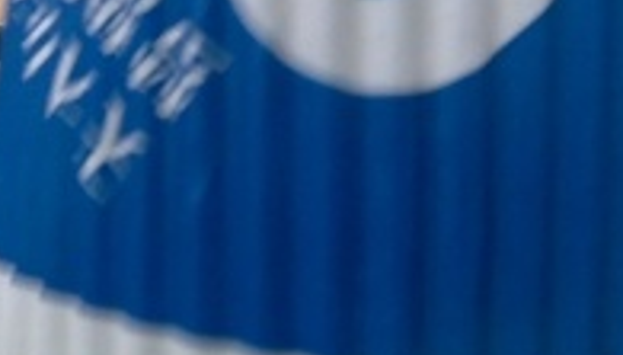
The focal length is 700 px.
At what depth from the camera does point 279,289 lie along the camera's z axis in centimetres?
4.9

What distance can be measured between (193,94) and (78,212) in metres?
0.013

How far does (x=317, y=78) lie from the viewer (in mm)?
47

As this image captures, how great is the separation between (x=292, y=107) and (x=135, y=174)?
0.012 m

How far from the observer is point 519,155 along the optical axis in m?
0.049

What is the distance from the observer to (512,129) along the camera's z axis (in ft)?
0.159

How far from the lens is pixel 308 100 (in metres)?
0.047

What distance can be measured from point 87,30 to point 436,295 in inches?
1.21

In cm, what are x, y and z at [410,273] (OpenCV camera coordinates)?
(0.7, 0.7, 4.9)

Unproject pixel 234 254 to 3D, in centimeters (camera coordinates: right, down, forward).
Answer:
(-0.5, 0.5, 4.8)

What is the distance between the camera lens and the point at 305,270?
0.049 metres

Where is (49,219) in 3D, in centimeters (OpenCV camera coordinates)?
(-2.0, 0.3, 5.1)

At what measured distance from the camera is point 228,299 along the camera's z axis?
0.160 ft

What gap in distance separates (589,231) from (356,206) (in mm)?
17

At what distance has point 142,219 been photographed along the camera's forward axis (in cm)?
4.9

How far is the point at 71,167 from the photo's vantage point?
0.164ft

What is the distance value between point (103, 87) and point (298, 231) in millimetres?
17
